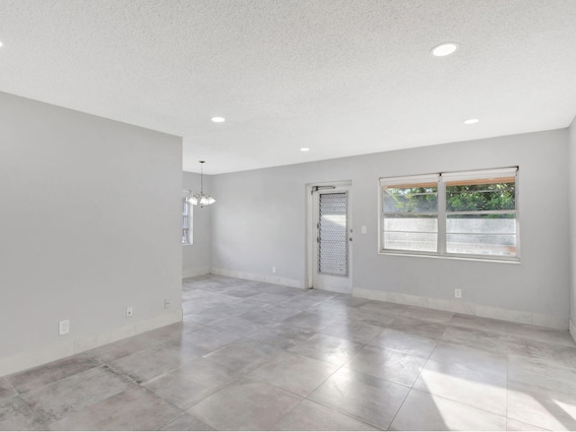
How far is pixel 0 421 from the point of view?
2.21 metres

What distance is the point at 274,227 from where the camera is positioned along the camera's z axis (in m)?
6.71

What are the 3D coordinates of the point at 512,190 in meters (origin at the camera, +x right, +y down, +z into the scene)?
(3.12, -0.35, 4.29)

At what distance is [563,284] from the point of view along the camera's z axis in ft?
12.7

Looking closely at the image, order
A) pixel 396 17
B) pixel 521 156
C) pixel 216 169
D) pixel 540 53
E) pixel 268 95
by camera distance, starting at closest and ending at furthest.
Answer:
1. pixel 396 17
2. pixel 540 53
3. pixel 268 95
4. pixel 521 156
5. pixel 216 169

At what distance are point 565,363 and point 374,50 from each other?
340 centimetres

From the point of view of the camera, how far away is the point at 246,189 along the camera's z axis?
23.6 feet

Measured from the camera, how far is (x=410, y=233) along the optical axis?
5110mm

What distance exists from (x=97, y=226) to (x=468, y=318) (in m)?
4.89

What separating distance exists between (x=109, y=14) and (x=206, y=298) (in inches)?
180

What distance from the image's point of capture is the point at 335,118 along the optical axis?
353 cm

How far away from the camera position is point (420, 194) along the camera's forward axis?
16.5 feet

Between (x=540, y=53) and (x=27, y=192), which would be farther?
(x=27, y=192)

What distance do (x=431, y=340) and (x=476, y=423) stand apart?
4.94ft

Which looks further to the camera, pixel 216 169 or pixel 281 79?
pixel 216 169

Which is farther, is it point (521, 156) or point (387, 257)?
point (387, 257)

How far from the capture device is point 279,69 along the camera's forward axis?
7.90 ft

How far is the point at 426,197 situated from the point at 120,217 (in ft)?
14.4

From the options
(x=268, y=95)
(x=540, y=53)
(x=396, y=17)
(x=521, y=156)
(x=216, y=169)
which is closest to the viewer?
(x=396, y=17)

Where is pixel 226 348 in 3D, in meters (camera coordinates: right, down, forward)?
(-0.68, 1.44, 3.41)

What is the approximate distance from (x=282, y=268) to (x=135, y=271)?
10.8ft

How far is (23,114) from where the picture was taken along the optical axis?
9.80ft

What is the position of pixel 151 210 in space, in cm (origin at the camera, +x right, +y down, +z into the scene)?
(-176, -7, 404)
